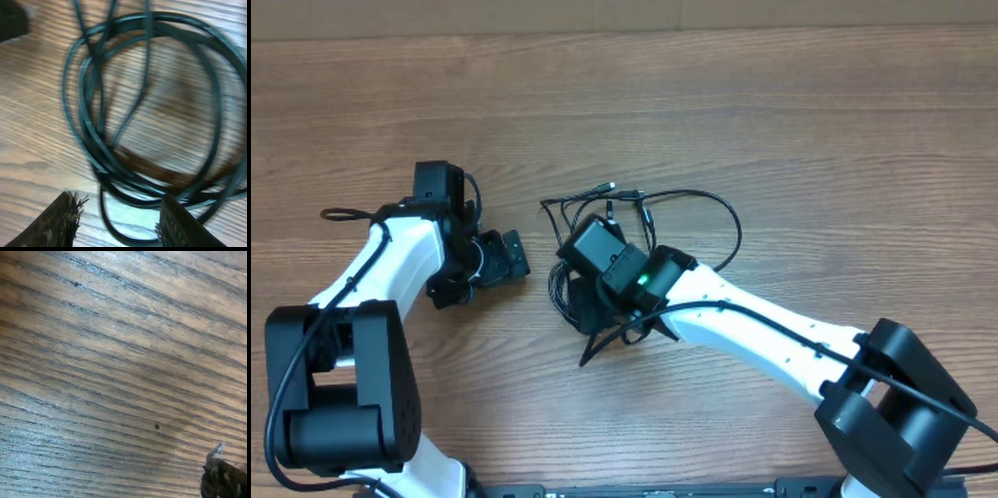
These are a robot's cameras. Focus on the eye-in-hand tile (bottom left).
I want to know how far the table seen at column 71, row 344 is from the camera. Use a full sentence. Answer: Looking through the camera, the table seen at column 71, row 344 is about 87 mm away.
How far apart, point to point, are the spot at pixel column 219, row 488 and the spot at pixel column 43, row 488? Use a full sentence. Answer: The vector from the spot at pixel column 219, row 488 to the spot at pixel column 43, row 488 has a length of 62 mm.
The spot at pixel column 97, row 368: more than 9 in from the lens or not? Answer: no
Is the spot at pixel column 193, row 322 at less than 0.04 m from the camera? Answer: no
